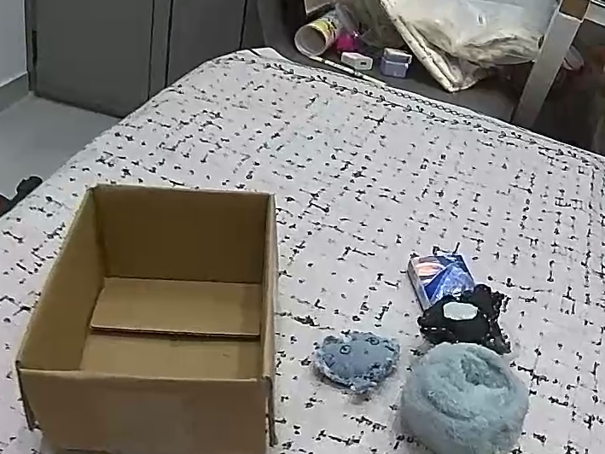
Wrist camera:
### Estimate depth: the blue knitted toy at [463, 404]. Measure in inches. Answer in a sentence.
The camera sees the blue knitted toy at [463, 404] at a depth of 16 in.

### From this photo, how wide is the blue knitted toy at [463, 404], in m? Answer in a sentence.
To fit around the blue knitted toy at [463, 404], the fingers should spread 0.09 m.

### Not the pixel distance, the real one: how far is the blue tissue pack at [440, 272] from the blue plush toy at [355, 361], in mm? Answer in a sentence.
The straight-line distance between the blue tissue pack at [440, 272] and the blue plush toy at [355, 361] is 136 mm.

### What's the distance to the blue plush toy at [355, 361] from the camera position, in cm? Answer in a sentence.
The blue plush toy at [355, 361] lies at roughly 48 cm from the camera.

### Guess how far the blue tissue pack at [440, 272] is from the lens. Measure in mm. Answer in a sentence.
In camera coordinates, the blue tissue pack at [440, 272] has a depth of 563 mm.

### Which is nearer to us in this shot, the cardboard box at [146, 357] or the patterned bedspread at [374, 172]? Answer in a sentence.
Out of the cardboard box at [146, 357] and the patterned bedspread at [374, 172], closest to the camera is the cardboard box.

